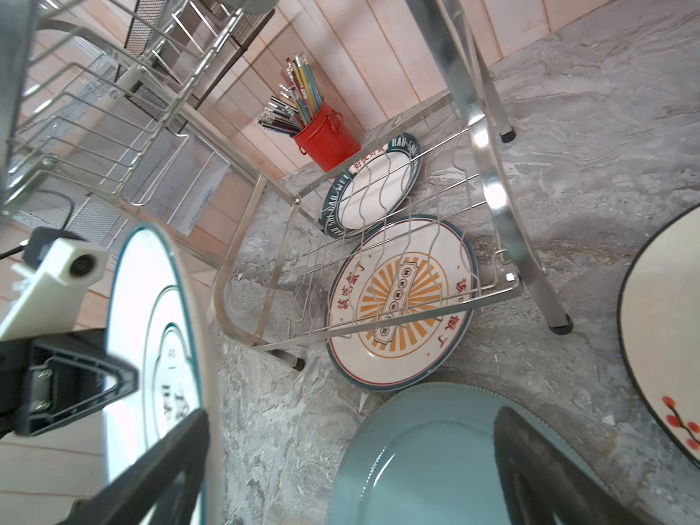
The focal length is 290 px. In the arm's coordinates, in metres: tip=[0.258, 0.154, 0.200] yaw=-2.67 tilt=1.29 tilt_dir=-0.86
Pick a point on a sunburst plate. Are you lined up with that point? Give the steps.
Sunburst plate: pixel (400, 304)
Going straight down, the gripper lands at: (523, 485)
Error right in the picture ≈ -0.070 m
Error up in the picture ≈ 0.164 m
Picture right, in the arm's axes = (cos(yaw), sin(yaw)) = (cos(-2.67), sin(-2.67)) = (-0.891, -0.454)
Picture up, in the arm's axes = (-sin(yaw), cos(yaw)) = (0.454, -0.891)
Move = error right × picture right + error up × picture up = -0.070 × (-0.891, -0.454) + 0.164 × (0.454, -0.891) = (0.137, -0.114) m
Target = tip + move = (0.258, 0.154) + (0.137, -0.114) = (0.395, 0.040) m
Length of the move = √(0.137² + (-0.114)²) = 0.178 m
Lined up (within 0.02 m)? 0.178 ≥ 0.02, so no
